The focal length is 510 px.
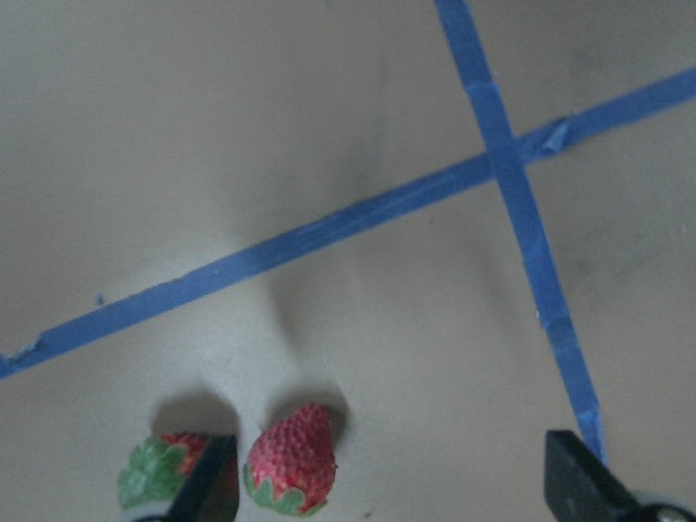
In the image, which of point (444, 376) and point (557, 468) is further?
point (444, 376)

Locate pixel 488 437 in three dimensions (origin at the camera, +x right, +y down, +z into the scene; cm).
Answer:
(5.2, 6.6, 19.0)

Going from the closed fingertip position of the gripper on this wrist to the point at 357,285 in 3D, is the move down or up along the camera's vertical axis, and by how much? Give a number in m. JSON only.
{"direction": "up", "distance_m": 0.050}

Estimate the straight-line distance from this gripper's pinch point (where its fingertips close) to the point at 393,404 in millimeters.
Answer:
27

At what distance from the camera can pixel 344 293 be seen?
17.9 cm

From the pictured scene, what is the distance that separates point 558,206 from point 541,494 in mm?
111

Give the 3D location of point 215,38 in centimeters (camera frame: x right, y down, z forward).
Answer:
(-4.3, -7.3, 16.3)

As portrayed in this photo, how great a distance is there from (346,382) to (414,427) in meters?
0.031

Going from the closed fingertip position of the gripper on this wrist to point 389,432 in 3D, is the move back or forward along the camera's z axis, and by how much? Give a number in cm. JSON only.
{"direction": "forward", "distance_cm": 2.9}

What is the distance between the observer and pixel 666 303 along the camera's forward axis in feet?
0.595

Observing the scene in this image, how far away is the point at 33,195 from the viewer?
6.74 inches

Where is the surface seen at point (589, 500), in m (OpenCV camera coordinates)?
(0.056, 0.056, 0.117)

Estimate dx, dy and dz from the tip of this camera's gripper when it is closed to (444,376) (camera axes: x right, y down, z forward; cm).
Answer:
(2.3, -1.6, 2.5)

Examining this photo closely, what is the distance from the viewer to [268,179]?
17.1 centimetres

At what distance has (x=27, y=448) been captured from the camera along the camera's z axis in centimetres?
18.8

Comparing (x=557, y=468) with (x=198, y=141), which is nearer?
(x=557, y=468)

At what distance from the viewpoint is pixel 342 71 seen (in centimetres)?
16.5

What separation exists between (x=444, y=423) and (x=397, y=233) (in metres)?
0.074

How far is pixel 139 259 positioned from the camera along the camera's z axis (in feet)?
0.576

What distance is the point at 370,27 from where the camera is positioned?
163 mm

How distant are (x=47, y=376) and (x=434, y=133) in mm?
163

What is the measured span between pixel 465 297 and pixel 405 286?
22 mm

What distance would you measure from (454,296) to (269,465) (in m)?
0.085

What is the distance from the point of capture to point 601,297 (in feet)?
0.592
